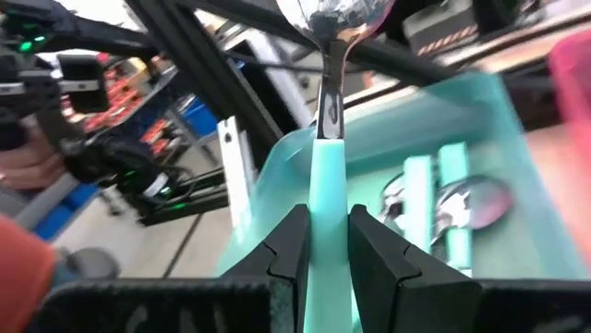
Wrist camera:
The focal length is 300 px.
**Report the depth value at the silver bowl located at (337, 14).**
10.7 cm

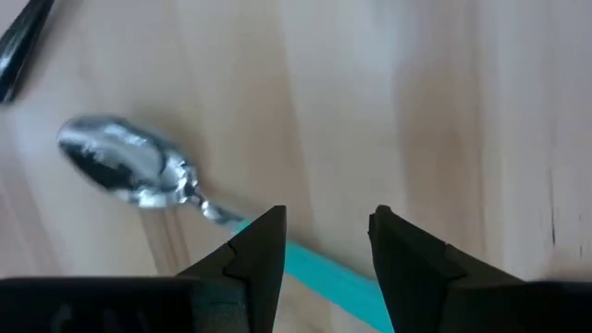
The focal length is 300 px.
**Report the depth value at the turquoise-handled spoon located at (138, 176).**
13.2 cm

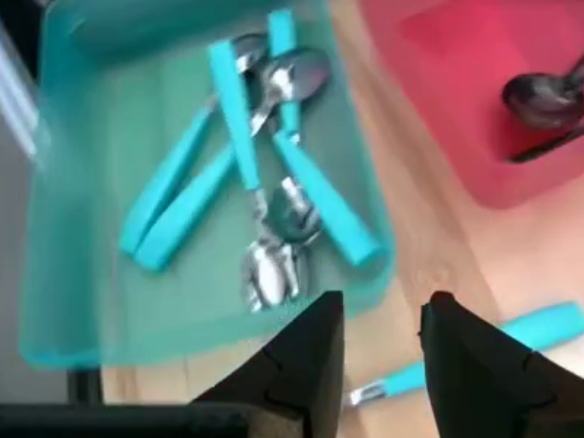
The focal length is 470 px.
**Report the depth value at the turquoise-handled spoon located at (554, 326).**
22.8 cm

